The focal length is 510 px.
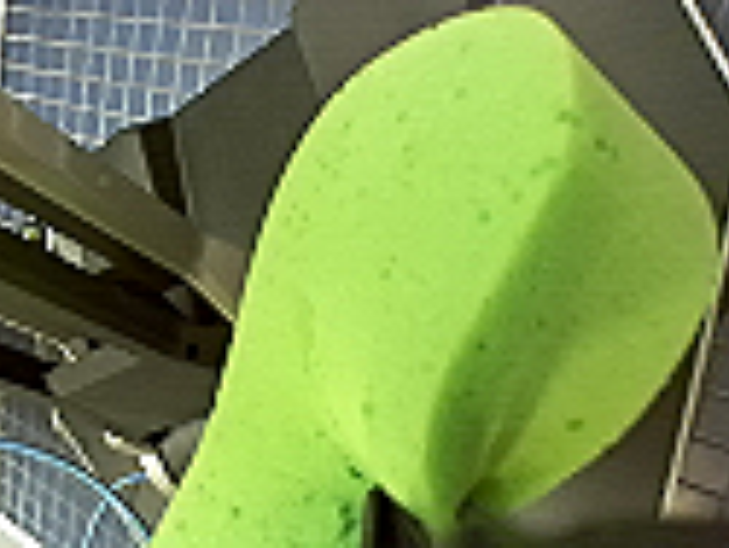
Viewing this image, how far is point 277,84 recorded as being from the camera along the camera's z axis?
18.21 inches

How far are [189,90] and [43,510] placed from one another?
89.5cm

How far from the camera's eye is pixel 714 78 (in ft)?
0.948

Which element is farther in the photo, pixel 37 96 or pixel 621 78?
pixel 37 96

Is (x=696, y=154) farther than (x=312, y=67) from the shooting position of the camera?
No

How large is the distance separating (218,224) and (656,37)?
1.185 ft

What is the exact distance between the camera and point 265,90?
1.547 feet

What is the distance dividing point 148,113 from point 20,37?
0.363 meters

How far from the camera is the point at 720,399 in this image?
557 mm

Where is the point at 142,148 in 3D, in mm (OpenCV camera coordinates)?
(-221, -125, 491)

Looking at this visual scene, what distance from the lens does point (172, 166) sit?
0.503 metres

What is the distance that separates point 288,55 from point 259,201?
0.447 feet

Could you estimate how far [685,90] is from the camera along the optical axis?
11.57 inches

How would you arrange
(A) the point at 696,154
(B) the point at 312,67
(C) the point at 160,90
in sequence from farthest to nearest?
(C) the point at 160,90 → (B) the point at 312,67 → (A) the point at 696,154

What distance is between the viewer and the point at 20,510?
1023 mm

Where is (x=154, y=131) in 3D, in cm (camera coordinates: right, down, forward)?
(-21.8, -14.9, 51.3)

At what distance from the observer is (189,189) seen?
0.498m

